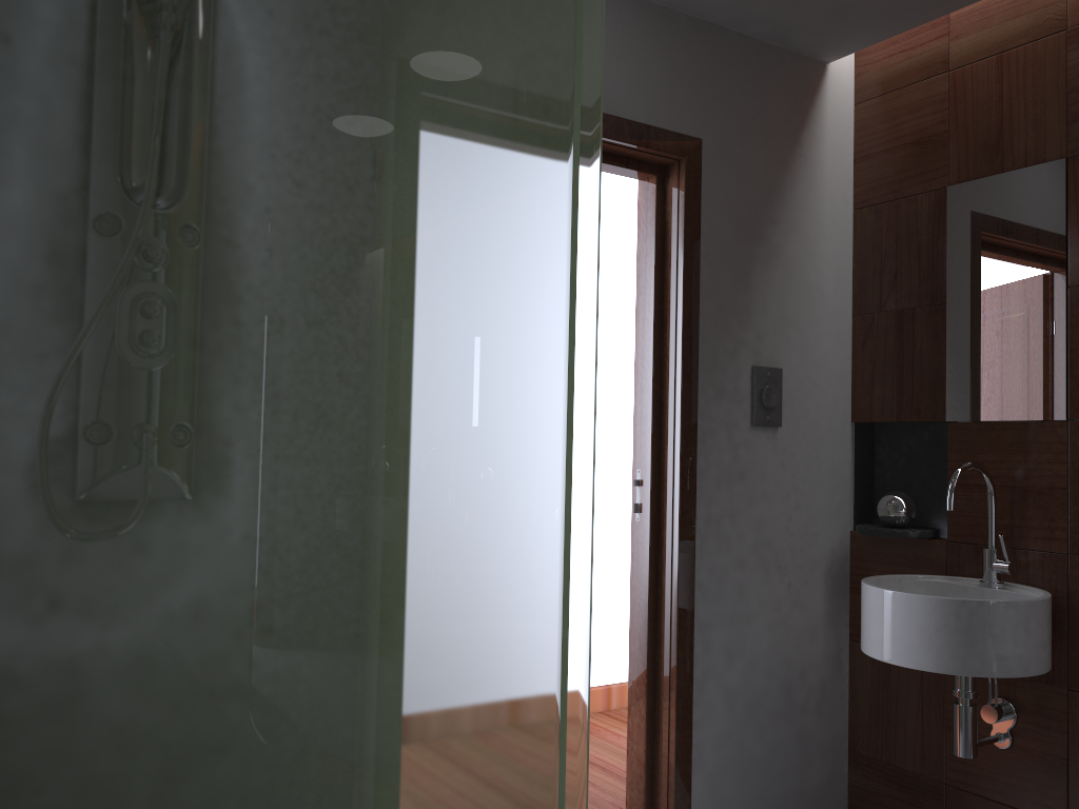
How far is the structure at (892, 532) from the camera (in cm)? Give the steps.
Opposite edges: (854, 529), (938, 535)
Actual size ≈ 23.5 cm
Size in the image = √((938 - 854)² + (535 - 529)²) = 84 px
Focal length ≈ 930 px
Distance = focal length × actual size / size in the image = 930 × 23.5 / 84 = 260.2 cm
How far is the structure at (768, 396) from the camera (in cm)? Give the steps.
Opposite edges: (767, 366), (766, 426)
Actual size ≈ 16.4 cm
Size in the image = √((767 - 766)² + (426 - 366)²) = 60 px
Distance = focal length × actual size / size in the image = 930 × 16.4 / 60 = 254.2 cm
